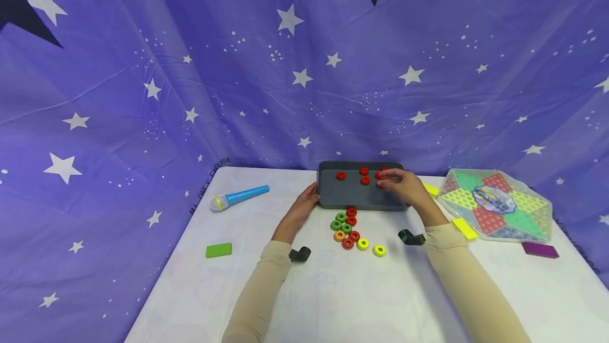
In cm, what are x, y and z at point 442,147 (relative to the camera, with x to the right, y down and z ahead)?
(40.3, -7.9, 63.3)

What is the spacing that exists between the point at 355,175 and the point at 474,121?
34.5 cm

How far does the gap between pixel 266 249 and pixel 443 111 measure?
1.840 feet

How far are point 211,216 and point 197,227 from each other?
1.88 inches

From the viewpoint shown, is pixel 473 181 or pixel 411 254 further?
pixel 473 181

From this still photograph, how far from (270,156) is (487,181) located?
0.690 metres

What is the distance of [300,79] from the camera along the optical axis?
50.0 cm

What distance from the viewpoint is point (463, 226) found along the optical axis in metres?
0.552

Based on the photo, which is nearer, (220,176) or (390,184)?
(390,184)

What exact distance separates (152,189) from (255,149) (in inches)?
12.90

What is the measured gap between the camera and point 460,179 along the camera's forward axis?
0.681 meters

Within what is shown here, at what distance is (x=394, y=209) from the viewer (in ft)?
2.047

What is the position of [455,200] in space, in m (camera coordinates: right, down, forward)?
(0.436, 0.090, 0.624)

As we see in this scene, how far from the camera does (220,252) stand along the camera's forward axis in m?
0.552

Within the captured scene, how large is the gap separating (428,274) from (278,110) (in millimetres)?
575

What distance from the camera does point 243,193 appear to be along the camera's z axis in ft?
2.152

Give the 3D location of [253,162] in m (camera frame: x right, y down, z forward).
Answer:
(-0.184, -0.038, 0.793)

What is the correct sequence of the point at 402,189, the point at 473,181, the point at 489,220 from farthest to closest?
1. the point at 473,181
2. the point at 489,220
3. the point at 402,189

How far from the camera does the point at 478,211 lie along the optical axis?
593mm

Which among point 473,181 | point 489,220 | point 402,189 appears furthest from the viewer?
point 473,181

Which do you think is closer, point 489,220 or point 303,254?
point 303,254

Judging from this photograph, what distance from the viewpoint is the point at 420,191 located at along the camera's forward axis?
0.483 metres

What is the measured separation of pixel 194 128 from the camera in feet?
2.049
